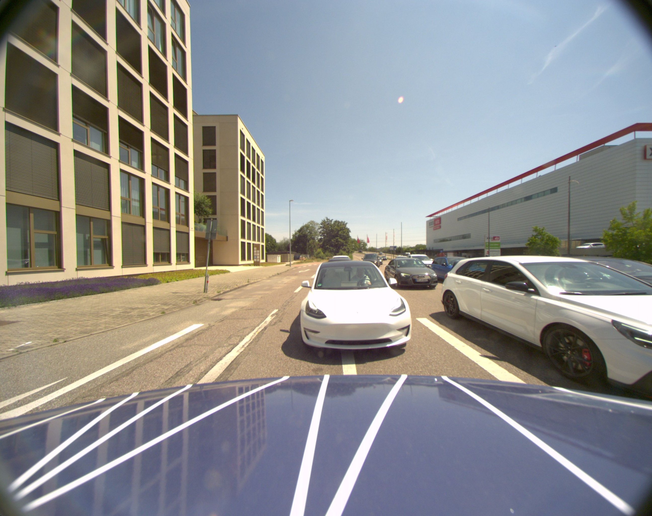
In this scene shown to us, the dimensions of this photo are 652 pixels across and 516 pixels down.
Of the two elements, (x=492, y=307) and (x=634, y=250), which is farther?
(x=634, y=250)

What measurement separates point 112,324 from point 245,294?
541 cm

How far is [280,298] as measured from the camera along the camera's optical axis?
378 inches

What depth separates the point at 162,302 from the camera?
916 cm

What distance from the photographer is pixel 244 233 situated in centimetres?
3770

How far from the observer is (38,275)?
1094cm

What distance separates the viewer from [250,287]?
549 inches

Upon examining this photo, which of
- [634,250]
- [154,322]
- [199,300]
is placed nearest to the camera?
[154,322]

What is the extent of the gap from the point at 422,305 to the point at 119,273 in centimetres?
1846

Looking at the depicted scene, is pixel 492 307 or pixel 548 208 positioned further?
pixel 548 208

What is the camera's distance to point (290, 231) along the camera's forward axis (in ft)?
115

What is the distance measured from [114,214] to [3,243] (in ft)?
17.9

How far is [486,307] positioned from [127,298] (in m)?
12.7

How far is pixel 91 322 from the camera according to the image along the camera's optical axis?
21.3ft

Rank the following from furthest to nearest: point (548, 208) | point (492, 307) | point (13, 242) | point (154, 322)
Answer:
point (548, 208), point (13, 242), point (154, 322), point (492, 307)

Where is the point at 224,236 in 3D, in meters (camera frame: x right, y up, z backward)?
(-15.18, 3.46, -33.78)

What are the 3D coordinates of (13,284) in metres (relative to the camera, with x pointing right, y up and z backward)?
(-13.81, -1.03, -10.10)

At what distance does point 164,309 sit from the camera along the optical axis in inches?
327

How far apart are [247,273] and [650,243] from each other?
42.6m

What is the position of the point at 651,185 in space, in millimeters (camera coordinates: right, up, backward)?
(71136, 16548, -50289)

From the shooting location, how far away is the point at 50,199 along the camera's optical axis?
37.9ft

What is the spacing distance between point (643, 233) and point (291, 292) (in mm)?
38129

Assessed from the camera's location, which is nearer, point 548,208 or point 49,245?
point 49,245
